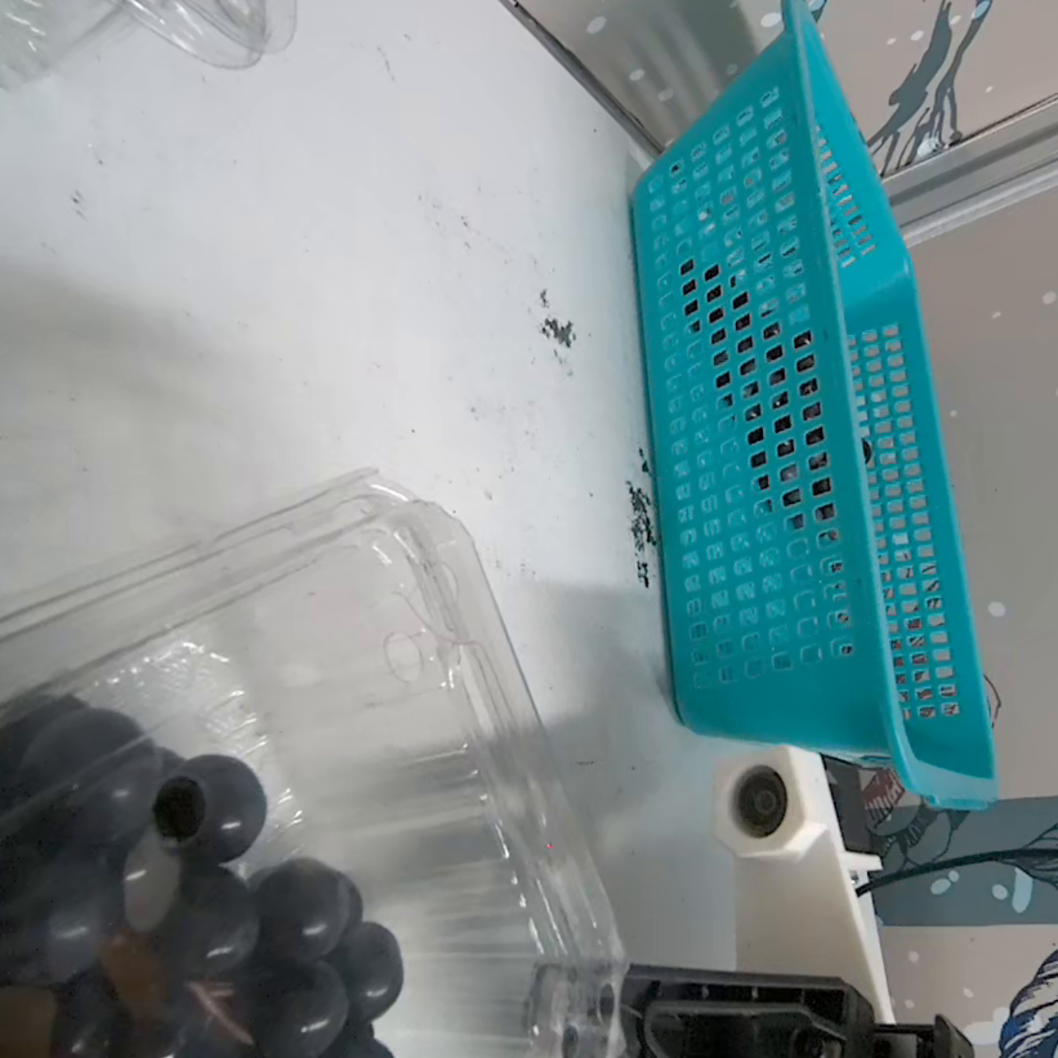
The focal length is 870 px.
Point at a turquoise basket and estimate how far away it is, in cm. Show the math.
Location: (808, 527)
Edges: (728, 91), (840, 755)
Size in pixels = sqrt((840 - 728)^2 + (755 - 91)^2) = 673 px
Actual size: about 30.1 cm
Distance = focal length * actual size / size in pixels = 870 * 30.1 / 673 = 38.9 cm
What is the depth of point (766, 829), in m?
0.283
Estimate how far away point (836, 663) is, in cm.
34.2
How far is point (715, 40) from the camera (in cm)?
49.9
